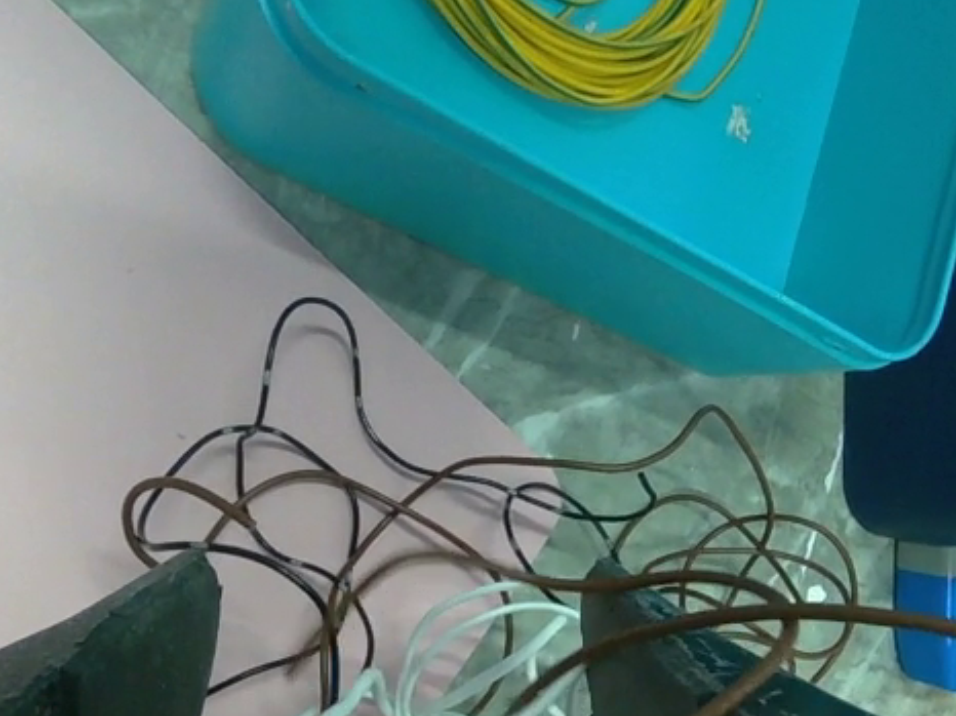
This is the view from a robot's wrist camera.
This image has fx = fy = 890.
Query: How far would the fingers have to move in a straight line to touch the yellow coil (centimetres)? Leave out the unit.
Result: 15.6
